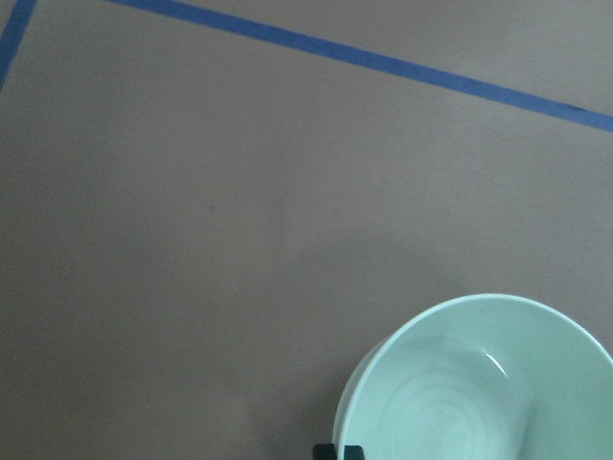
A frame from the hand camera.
[request] Estimate, in the real 3D scene, the distance from pixel (579,231) to pixel (454,199). Use cm.
[reply] Around 7.5 cm.
[request] Checking: how far is pixel (581,104) from my camera right now (cm)?
[reply] Around 26.1 cm.
[request] What depth does the camera see pixel (307,135) at (cm)?
[reply] Around 23.5 cm.
[request] How far off is pixel (392,117) from whoever took this picture (cm)?
[reply] Around 24.4 cm.
[request] Let me know the depth of pixel (454,199). Use cm.
[reply] Around 23.9 cm.
[request] Pixel (201,69) and pixel (307,135): distance (cm)?
[reply] Around 6.6 cm.
[request] How much further away from here is pixel (579,231) than pixel (216,327) (cm)?
[reply] Around 3.5 cm.
[request] From this vantage point, how far off is pixel (201,69) (cm)?
[reply] Around 23.5 cm.
